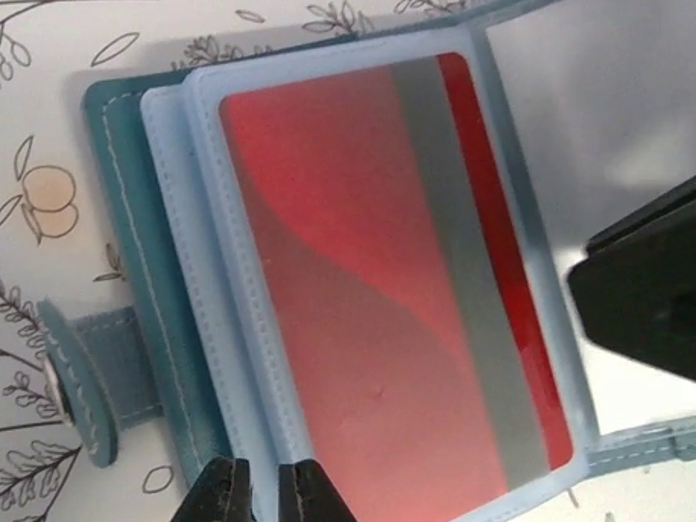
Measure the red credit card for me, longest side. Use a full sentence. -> Physically, the red credit card is about 8.4 cm in length.
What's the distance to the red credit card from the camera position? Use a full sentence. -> The camera's distance to the red credit card comes out to 12.1 cm.
